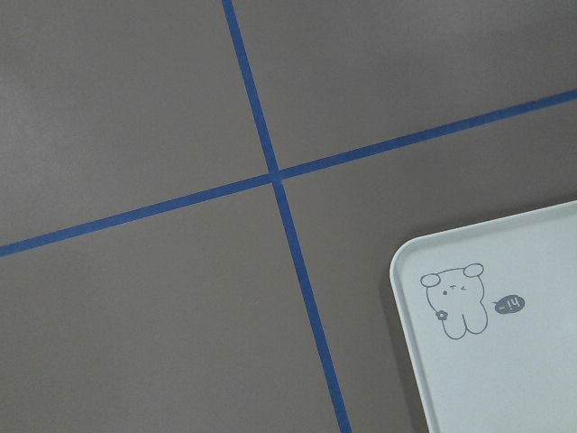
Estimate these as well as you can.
How much distance separates the camera from point (x=132, y=374)?
A: 33.4 inches B: 154.4 inches C: 71.8 inches D: 15.5 inches
Answer:
D
How far into the scene is point (x=67, y=216), counting from the camera?
A: 9.4 inches B: 16.2 inches
Answer:
B
Distance of point (x=173, y=162) from the lens?
A: 16.4 inches B: 11.4 inches
Answer:
A
Say the depth of point (x=94, y=29).
A: 6.0 inches B: 17.1 inches C: 8.5 inches D: 12.1 inches
Answer:
B
What distance separates point (x=111, y=67) from the camera?
A: 34.9 inches B: 72.3 inches C: 8.1 inches D: 16.9 inches
Answer:
D
Distance of point (x=17, y=342) from the lens?
A: 8.4 inches B: 4.5 inches C: 15.7 inches D: 2.4 inches
Answer:
C
